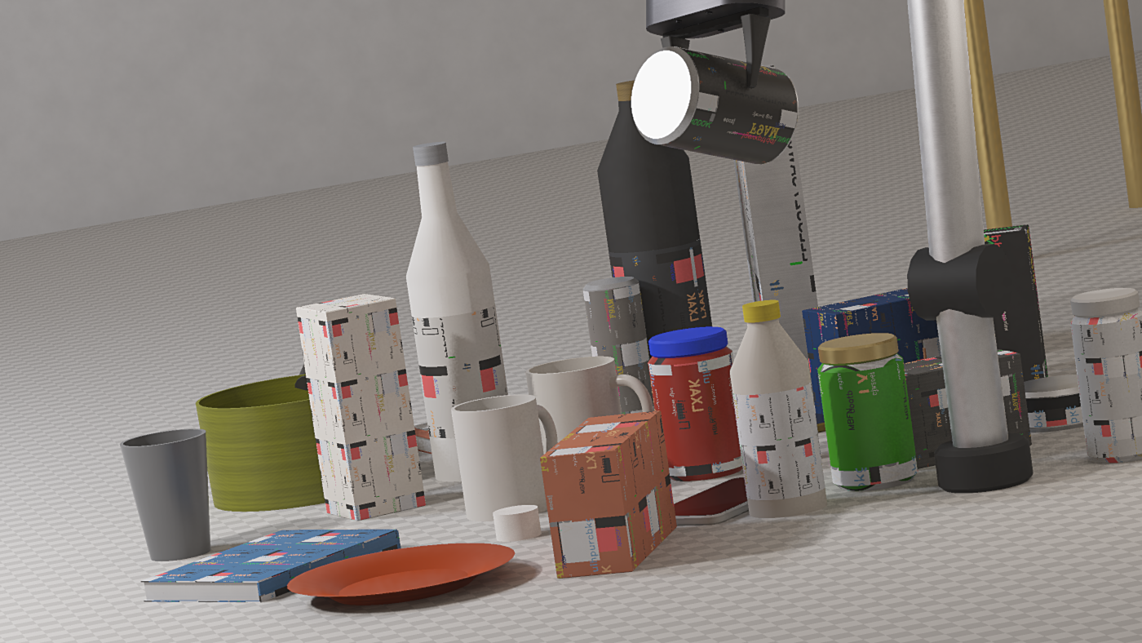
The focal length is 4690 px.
Tell me how far it is between the jar at [696, 402] and the mug at [502, 453]. Answer: Approx. 0.18 meters.
How far are the bottle at [450, 311] and the can at [714, 106] from each other? Answer: Approx. 0.75 meters.
For this image, determine the depth of the mug at [502, 453]. Answer: Approx. 3.97 meters.
